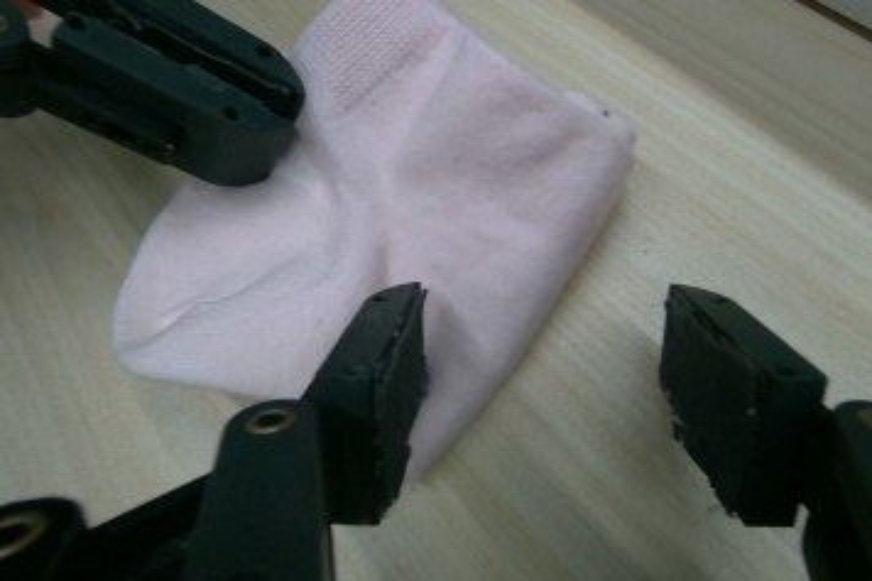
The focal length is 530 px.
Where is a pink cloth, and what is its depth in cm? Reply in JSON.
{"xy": [444, 187], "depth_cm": 9.5}
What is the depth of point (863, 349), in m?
0.109
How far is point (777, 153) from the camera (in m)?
0.129
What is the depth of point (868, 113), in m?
0.131
